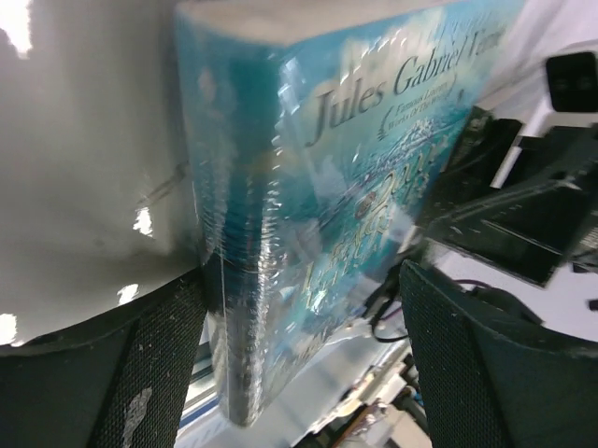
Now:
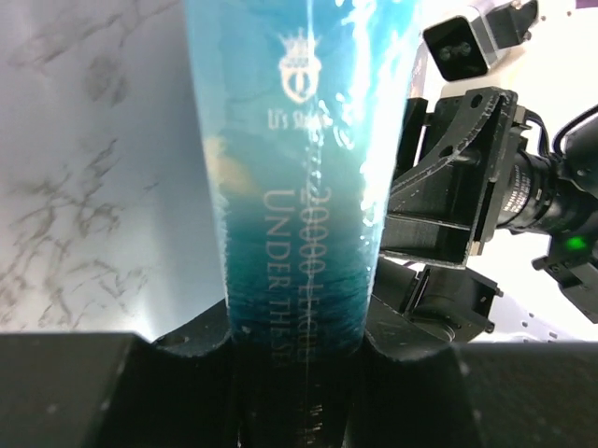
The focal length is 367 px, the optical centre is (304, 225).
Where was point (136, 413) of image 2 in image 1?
on the gripper
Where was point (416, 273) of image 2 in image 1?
[467, 291]
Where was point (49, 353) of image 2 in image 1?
on the gripper
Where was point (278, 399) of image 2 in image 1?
on the gripper
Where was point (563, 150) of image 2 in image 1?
out of view
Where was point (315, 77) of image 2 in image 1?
out of view
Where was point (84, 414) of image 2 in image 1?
on the gripper
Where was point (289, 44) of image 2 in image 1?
out of view
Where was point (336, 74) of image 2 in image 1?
out of view
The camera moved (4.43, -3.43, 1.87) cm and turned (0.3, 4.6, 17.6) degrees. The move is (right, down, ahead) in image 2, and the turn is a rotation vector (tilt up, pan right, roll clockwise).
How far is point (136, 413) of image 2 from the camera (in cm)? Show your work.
Same point in image 1: it moves with the camera, so can't triangulate
Estimated depth ≈ 3.0 cm
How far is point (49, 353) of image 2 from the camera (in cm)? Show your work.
Same point in image 1: it moves with the camera, so can't triangulate
Estimated depth ≈ 3.4 cm
